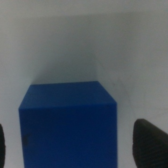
planar end effector move to the blue cube at column 68, row 107 (inches):
left 0.1 / up 0.9
